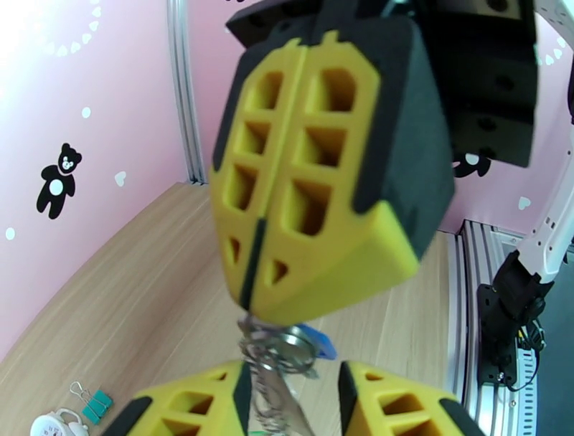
the teal binder clip at pixel [98, 403] in-plane TCP correction = 0.266 m to the left, 0.254 m down
the teal binder clip at pixel [98, 403] forward offset from the jaw tips along the gripper's axis = 0.077 m
